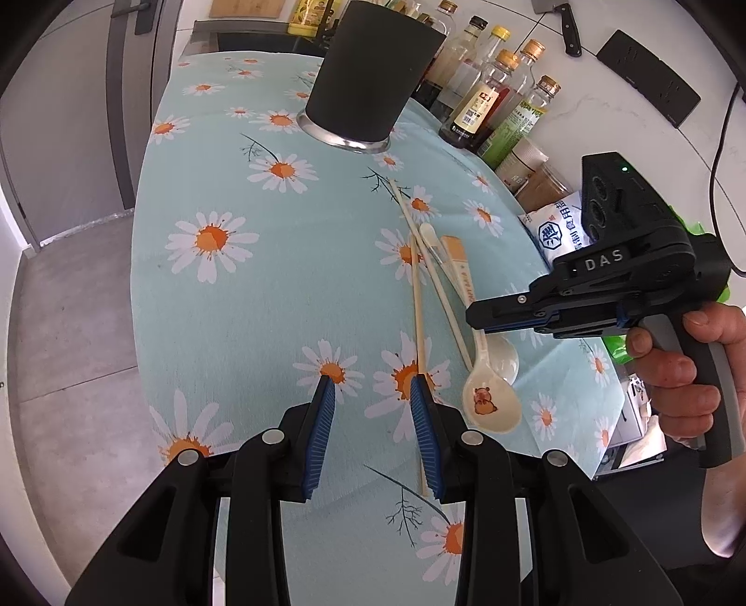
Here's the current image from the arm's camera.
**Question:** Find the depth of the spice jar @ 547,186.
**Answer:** 33.1 centimetres.

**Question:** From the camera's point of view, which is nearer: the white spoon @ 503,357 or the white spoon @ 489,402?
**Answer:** The white spoon @ 489,402.

